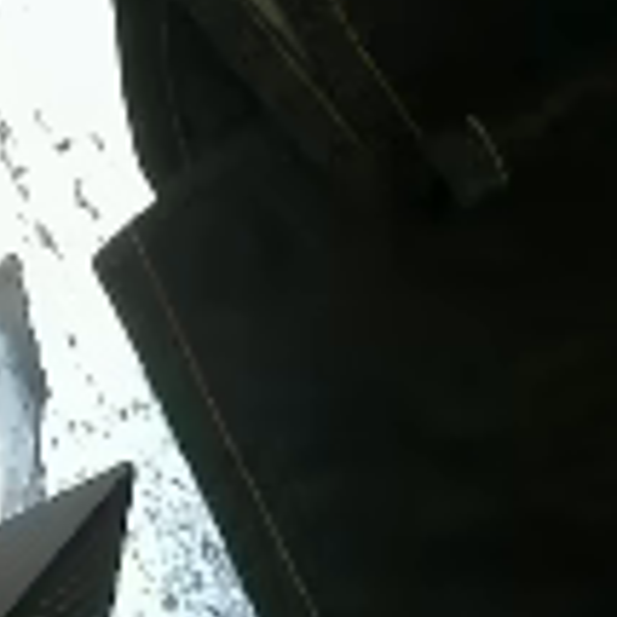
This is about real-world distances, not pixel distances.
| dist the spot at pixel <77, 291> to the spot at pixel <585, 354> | 6 in |
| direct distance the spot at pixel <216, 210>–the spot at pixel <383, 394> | 3 in |
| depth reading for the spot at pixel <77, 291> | 16 in |
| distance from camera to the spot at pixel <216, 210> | 16 in |
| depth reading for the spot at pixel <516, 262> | 16 in |
